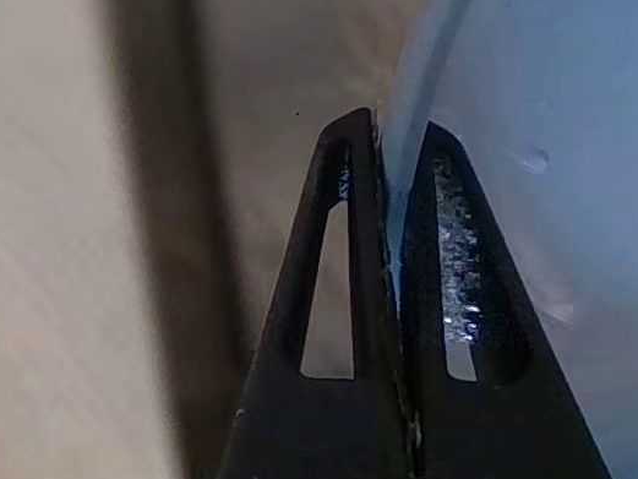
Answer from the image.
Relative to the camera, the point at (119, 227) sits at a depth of 28.5 centimeters.
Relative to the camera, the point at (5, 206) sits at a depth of 27.6 centimeters.
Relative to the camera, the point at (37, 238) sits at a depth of 28.0 centimeters.
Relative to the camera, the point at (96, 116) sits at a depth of 26.9 centimeters.
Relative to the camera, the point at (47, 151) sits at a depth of 27.1 centimeters.
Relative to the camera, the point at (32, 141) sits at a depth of 27.0 centimeters.
